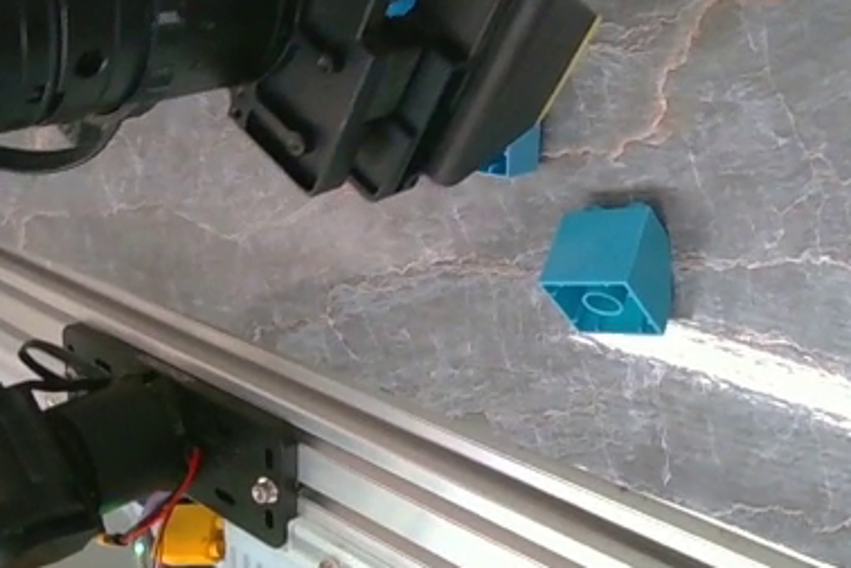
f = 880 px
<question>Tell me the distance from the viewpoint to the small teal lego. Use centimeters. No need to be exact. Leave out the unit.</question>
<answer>27</answer>
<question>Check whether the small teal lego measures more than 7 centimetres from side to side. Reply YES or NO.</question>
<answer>NO</answer>
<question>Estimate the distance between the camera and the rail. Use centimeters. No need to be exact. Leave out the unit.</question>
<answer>33</answer>
